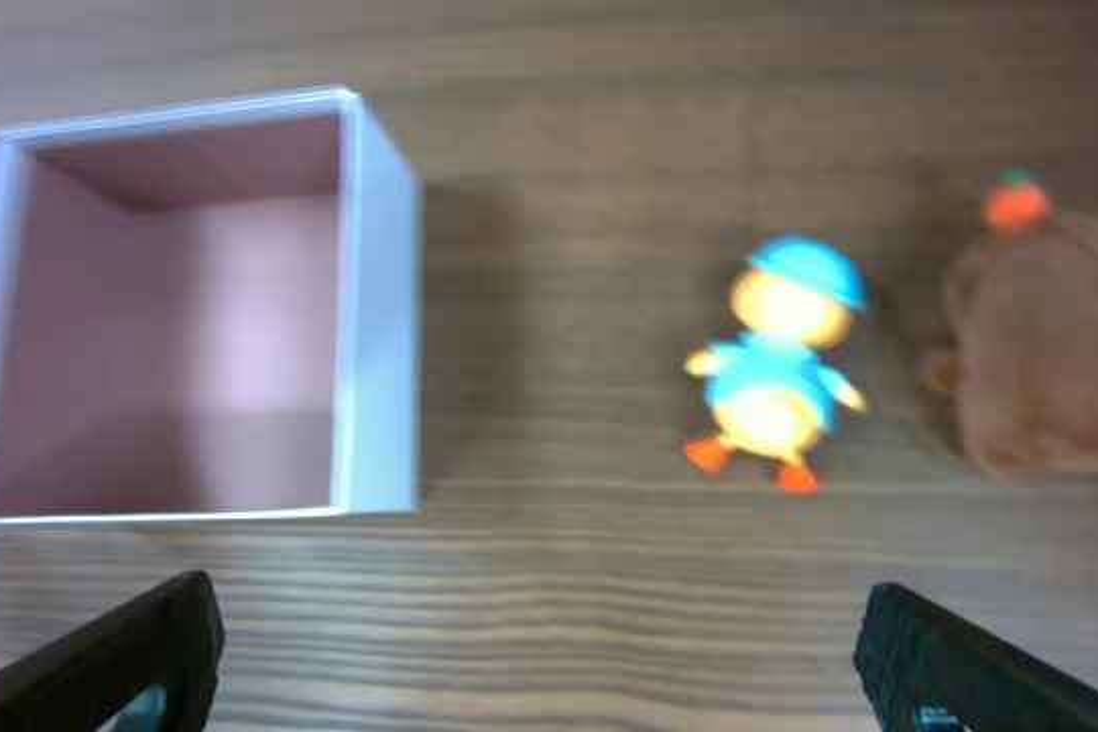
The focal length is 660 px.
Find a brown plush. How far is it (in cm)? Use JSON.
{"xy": [1074, 369], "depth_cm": 24.9}
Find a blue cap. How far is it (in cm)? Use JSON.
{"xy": [794, 257], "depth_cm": 30.1}
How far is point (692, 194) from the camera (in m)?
0.362
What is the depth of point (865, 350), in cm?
33.3
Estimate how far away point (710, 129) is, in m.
0.369
